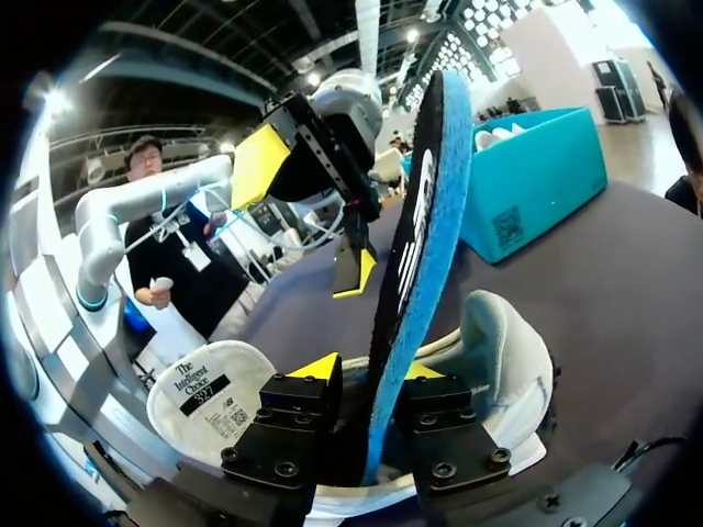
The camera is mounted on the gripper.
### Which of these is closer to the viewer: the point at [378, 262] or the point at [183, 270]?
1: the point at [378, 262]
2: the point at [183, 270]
1

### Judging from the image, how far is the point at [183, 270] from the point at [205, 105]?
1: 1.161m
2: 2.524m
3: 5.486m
3

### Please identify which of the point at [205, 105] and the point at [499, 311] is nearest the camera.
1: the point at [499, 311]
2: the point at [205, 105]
1

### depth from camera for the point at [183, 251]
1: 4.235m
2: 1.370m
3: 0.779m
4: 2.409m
3

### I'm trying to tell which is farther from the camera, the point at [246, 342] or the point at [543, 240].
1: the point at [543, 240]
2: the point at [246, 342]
2

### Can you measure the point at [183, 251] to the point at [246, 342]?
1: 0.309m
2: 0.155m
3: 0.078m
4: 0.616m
4

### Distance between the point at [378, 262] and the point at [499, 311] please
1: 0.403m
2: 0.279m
1

